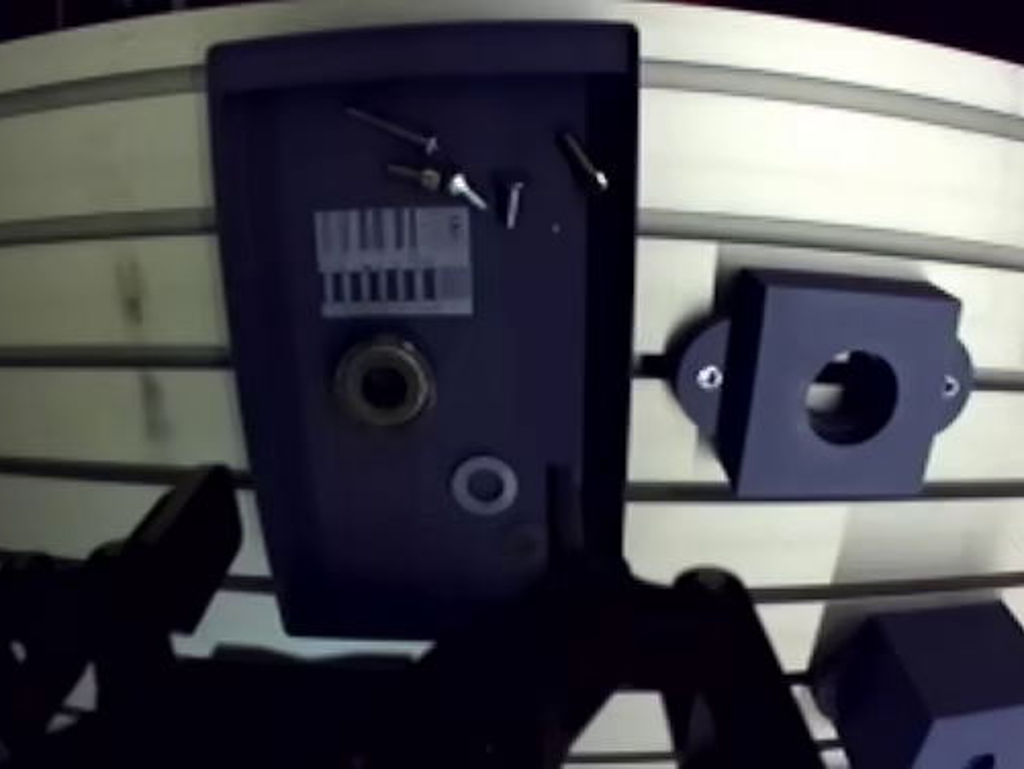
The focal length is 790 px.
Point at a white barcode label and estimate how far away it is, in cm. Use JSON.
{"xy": [395, 268], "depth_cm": 25.0}
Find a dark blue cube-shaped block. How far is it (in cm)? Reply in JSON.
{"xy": [943, 696], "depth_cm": 26.5}
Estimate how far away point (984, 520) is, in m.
0.30
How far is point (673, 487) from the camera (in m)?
0.30
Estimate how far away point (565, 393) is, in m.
0.27
